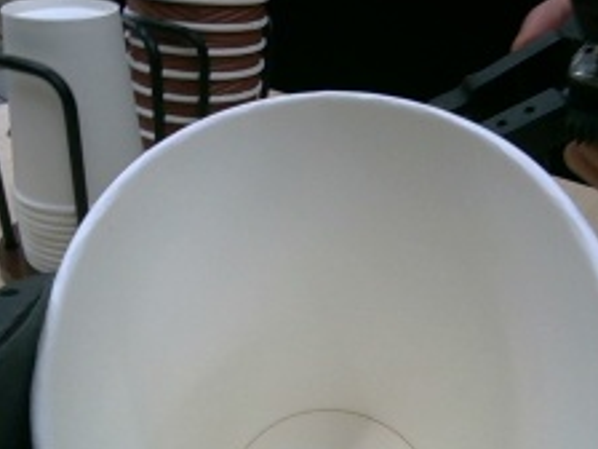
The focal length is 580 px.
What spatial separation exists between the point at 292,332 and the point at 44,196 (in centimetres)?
20.6

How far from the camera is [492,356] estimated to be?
95 mm

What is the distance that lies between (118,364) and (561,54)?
0.199 m

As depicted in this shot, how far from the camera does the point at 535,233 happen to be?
8.2cm

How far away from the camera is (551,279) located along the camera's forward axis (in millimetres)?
81

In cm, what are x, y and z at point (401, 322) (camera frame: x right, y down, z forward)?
(2.0, 1.9, 11.5)

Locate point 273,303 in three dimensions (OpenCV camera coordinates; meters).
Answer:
(-0.006, 0.017, 0.122)

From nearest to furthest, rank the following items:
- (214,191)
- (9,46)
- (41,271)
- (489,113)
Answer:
(214,191) → (489,113) → (9,46) → (41,271)

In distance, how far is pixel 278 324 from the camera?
12.6cm

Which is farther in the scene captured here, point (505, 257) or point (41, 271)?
point (41, 271)

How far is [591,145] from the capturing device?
0.215 metres

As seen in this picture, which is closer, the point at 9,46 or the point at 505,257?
the point at 505,257

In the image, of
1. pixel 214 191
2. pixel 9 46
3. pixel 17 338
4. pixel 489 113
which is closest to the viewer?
pixel 17 338

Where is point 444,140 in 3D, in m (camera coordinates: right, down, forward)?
(0.022, -0.012, 0.089)

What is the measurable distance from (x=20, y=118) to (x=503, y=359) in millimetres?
256

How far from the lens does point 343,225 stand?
4.23 inches

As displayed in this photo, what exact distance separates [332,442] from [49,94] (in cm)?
20.3

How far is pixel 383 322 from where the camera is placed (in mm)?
120

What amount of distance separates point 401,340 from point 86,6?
235mm

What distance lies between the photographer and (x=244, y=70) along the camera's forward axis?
1.146 feet

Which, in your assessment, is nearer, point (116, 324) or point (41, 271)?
point (116, 324)

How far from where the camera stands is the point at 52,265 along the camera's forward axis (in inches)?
12.02

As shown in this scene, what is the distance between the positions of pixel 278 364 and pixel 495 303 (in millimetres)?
59
